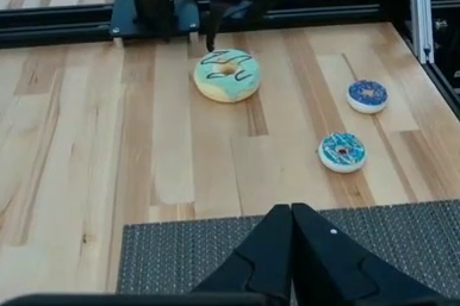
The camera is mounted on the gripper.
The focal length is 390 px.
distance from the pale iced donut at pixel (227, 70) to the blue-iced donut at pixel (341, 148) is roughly 7 inches
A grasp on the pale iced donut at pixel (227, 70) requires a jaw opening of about 3 inches.
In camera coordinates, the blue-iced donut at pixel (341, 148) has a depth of 16 inches.
